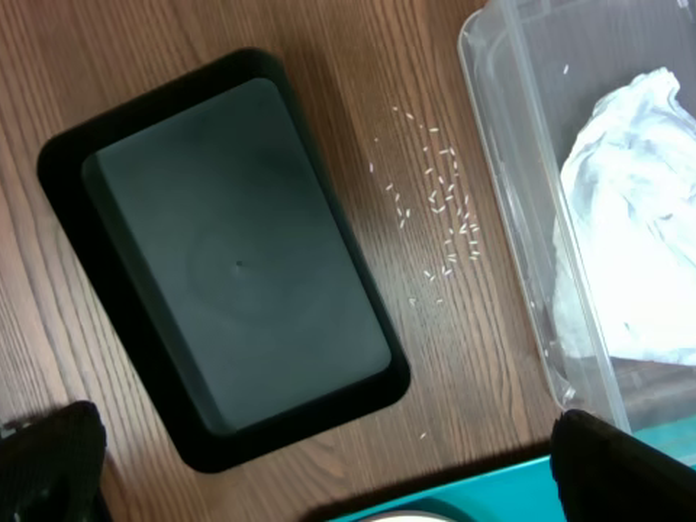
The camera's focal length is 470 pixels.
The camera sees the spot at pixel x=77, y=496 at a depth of 3 inches.
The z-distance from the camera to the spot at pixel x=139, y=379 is 15 inches.
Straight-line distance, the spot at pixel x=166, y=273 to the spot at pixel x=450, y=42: 11 inches.
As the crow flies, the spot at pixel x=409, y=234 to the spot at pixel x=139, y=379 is 10 inches.
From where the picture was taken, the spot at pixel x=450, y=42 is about 14 inches away.
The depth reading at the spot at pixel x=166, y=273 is 15 inches.
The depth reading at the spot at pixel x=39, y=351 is 15 inches.
